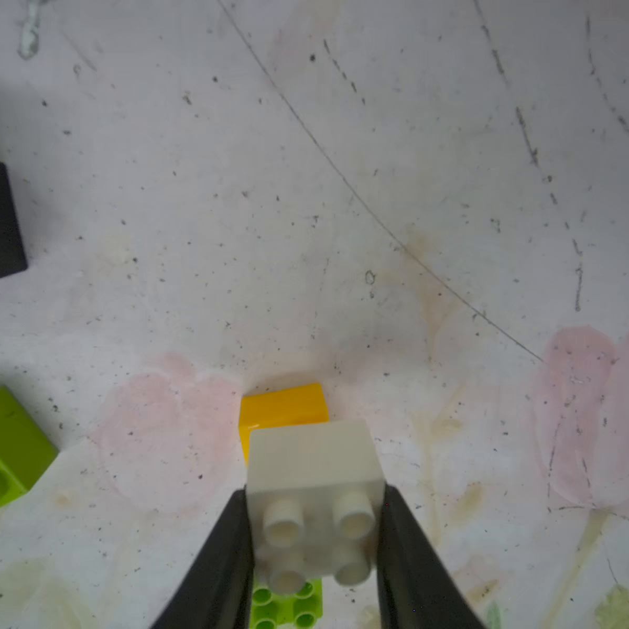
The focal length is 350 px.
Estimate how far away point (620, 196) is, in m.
0.14
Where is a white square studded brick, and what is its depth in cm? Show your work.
Location: (316, 479)
Edge pixels: (248, 515), (382, 500)
Apparent span = sqrt((382 - 248)^2 + (515 - 500)^2) = 135 px
Physical span: about 3.2 cm
Depth = focal length * physical span / apparent span = 350 * 3.2 / 135 = 8.3 cm
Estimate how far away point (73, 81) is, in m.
0.10
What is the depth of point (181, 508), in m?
0.15
